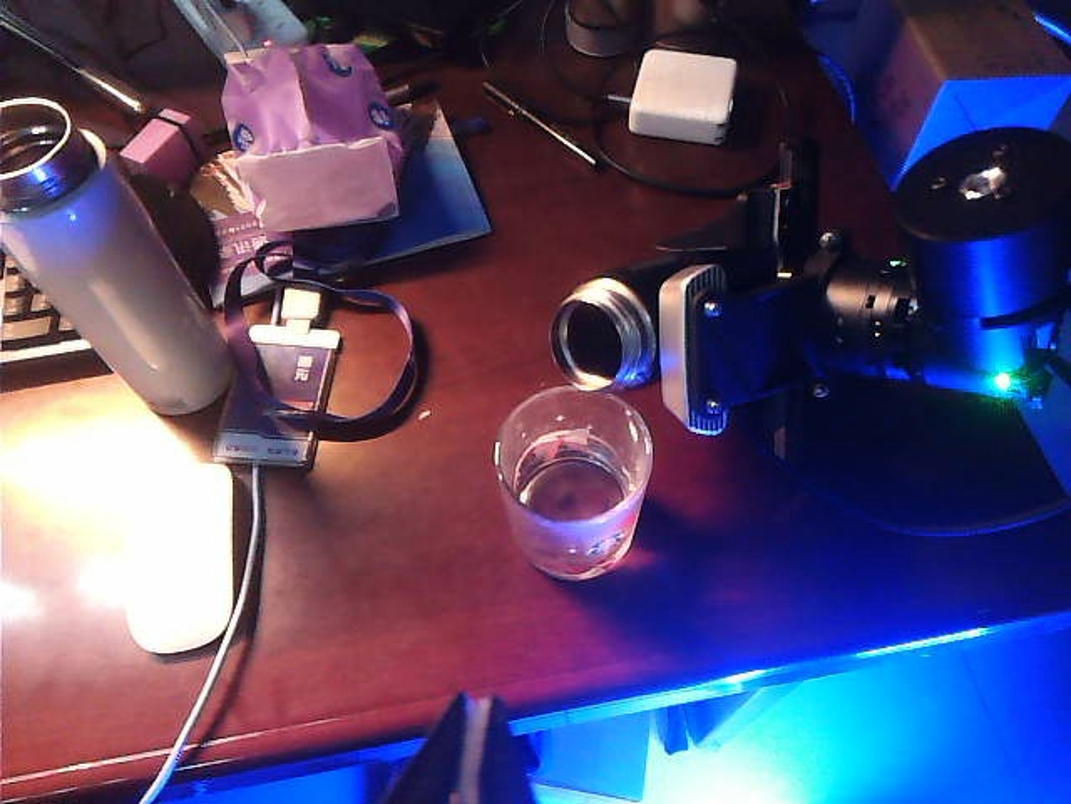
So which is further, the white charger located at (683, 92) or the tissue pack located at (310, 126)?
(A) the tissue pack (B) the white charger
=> B
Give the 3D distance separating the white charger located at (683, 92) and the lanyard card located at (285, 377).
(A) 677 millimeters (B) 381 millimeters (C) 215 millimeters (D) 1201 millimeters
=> B
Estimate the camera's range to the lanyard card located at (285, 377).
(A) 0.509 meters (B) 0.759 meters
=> A
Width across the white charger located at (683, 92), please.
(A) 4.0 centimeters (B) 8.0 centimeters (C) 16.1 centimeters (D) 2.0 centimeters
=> B
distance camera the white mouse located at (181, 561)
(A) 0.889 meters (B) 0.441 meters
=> B
